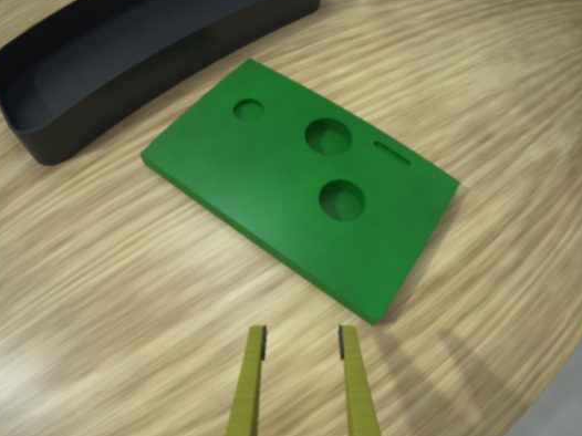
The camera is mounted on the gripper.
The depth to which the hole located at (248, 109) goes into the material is 5 mm.
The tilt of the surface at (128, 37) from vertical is 90 deg.
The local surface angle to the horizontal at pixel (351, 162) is 0 deg.
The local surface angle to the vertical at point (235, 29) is 0 deg.
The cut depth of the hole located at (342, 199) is 13 mm.
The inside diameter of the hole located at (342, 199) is 30 mm.
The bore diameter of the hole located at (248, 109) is 22 mm.
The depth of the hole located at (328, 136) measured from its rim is 13 mm.
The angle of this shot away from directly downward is 26 deg.
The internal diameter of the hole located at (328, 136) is 33 mm.
